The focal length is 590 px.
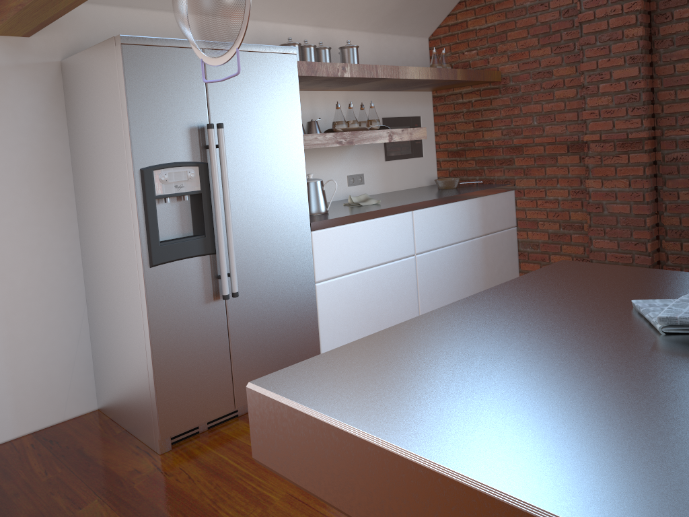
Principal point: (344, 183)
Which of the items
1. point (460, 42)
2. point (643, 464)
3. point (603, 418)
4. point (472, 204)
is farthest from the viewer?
point (460, 42)

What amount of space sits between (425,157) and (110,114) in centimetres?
284

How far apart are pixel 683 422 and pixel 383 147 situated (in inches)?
151

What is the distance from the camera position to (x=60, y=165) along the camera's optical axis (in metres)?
2.92

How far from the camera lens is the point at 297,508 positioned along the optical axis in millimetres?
2081

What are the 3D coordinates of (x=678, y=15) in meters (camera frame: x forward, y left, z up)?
(3.50, -1.98, 0.99)

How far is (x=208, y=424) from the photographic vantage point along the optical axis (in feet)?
8.93

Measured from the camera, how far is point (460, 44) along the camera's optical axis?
4654mm

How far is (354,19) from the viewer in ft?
13.7

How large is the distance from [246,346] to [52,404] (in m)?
1.02

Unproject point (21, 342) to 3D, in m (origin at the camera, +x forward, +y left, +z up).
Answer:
(2.80, 1.53, -0.75)

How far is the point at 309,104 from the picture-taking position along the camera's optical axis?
4.00 meters

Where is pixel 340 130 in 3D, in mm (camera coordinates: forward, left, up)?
(3620, 27, 328)

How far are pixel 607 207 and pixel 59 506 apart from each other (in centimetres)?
334

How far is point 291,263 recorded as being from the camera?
2981mm

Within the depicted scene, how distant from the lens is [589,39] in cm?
377

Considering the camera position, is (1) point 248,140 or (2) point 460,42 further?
(2) point 460,42

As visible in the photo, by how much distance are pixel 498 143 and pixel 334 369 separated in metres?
3.77

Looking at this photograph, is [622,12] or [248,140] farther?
[622,12]

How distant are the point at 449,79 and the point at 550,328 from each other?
3.08 m

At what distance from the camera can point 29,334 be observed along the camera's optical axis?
2.82m

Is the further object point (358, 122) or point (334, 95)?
point (334, 95)

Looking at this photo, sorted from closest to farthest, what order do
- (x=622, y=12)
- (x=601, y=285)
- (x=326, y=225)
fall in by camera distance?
(x=601, y=285) < (x=326, y=225) < (x=622, y=12)
